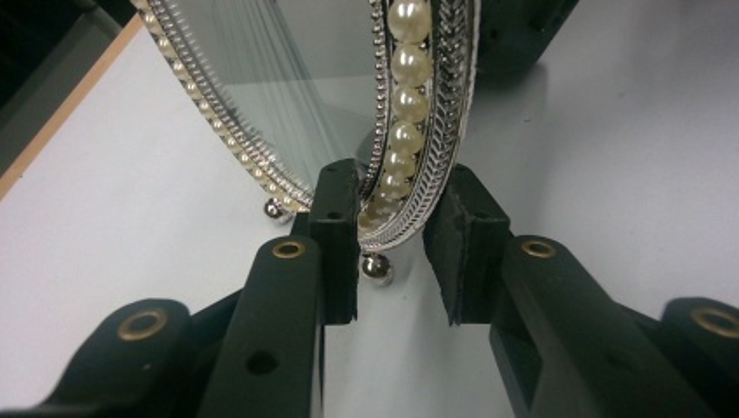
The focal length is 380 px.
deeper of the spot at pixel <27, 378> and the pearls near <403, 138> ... The spot at pixel <27, 378>.
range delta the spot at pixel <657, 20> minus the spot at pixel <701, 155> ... 1 inch.
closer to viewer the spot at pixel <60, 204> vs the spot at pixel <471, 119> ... The spot at pixel <471, 119>.
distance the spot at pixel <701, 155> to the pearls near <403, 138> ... 4 inches.
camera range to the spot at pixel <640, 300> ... 4 inches.
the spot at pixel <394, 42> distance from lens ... 3 inches.
